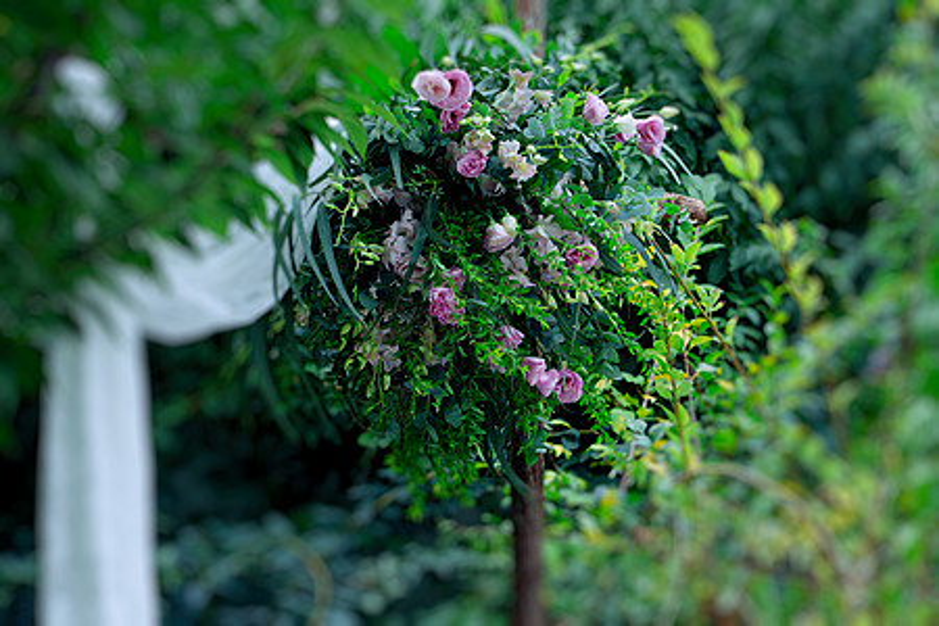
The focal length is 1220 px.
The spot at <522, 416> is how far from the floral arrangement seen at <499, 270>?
approximately 26cm
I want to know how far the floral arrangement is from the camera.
approximately 183cm
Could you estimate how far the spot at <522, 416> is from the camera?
approximately 193cm
